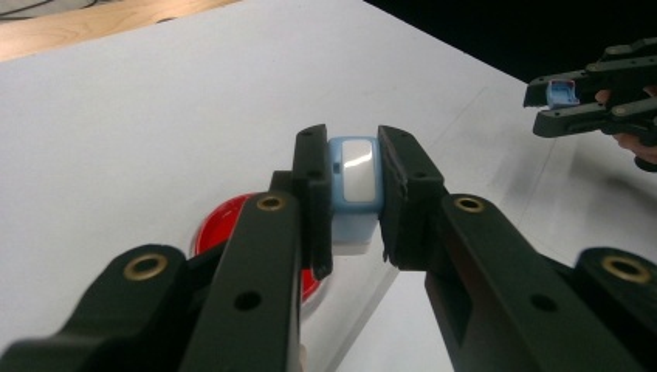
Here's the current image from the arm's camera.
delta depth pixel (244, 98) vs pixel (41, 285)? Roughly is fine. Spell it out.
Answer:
Five inches
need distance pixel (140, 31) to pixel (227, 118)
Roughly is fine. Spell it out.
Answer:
Six inches
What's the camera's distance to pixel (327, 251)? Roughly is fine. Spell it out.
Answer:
Four inches
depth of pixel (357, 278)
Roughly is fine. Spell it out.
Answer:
Eight inches
